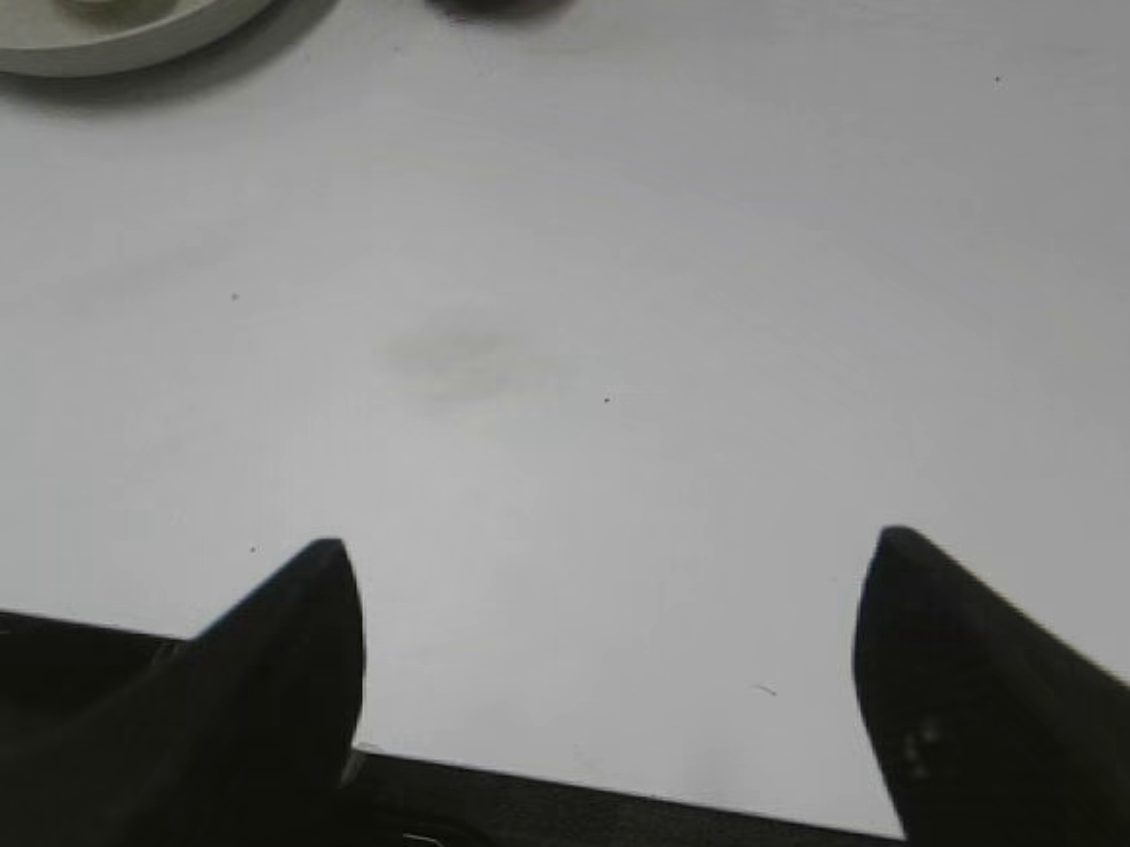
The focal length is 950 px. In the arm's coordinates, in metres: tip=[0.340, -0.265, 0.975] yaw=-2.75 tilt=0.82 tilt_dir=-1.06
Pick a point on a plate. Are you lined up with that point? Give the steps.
Plate: pixel (53, 35)
Going straight down, the gripper lands at: (681, 715)
Error right in the image ≈ -0.236 m
Error up in the image ≈ 0.260 m
Image right, in the arm's axes = (cos(yaw), sin(yaw)) = (cos(-2.75), sin(-2.75)) = (-0.924, -0.382)
Image up, in the arm's axes = (-sin(yaw), cos(yaw)) = (0.382, -0.924)
Move = error right × image right + error up × image up = -0.236 × (-0.924, -0.382) + 0.260 × (0.382, -0.924) = (0.317, -0.150) m
New position = tip + move = (0.340, -0.265) + (0.317, -0.150) = (0.657, -0.415) m
Distance to move = √(0.317² + (-0.150)²) = 0.351 m
Lined up (within 0.02 m)? 0.351 ≥ 0.02, so no
